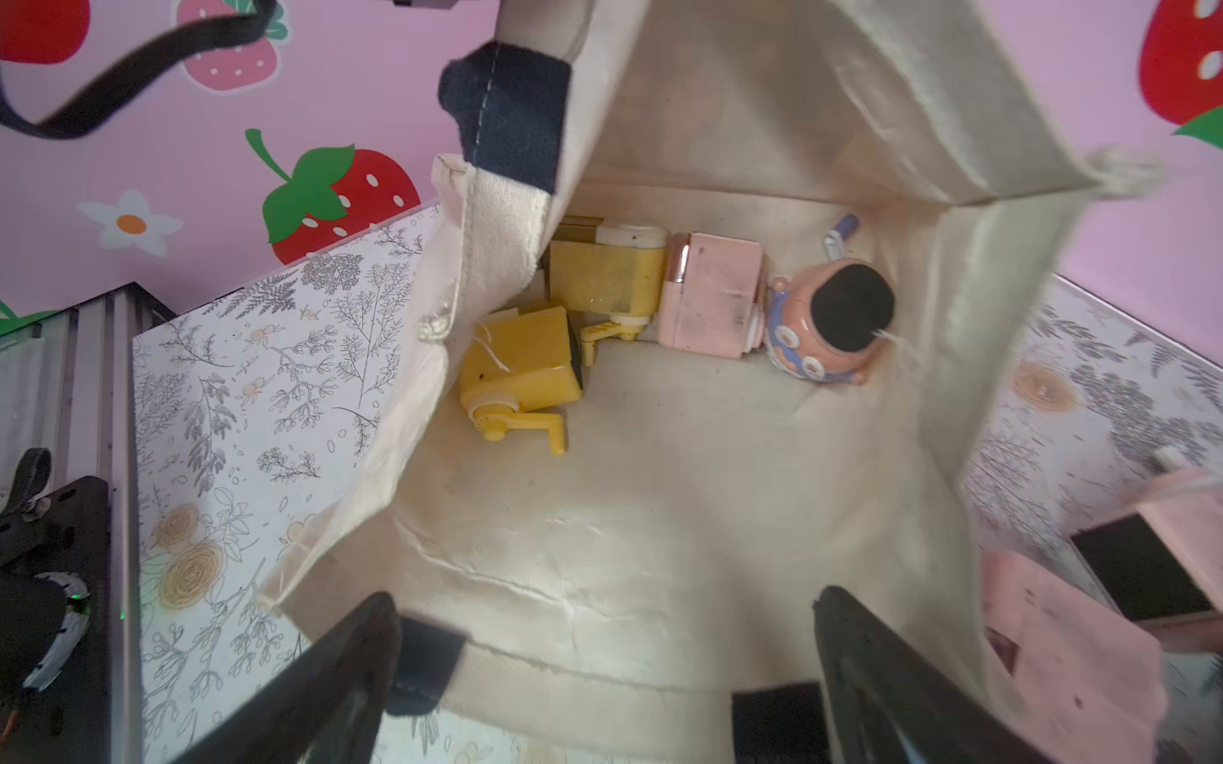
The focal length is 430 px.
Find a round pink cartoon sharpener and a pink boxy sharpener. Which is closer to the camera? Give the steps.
Round pink cartoon sharpener: pixel (826, 324), depth ≈ 24.9 cm
Pink boxy sharpener: pixel (711, 297), depth ≈ 28.6 cm
Depths: 24.9 < 28.6
Answer: round pink cartoon sharpener
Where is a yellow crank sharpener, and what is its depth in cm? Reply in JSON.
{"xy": [522, 370], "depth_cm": 28.6}
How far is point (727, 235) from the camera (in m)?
0.29
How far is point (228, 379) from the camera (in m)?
0.37
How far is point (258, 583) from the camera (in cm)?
27.7
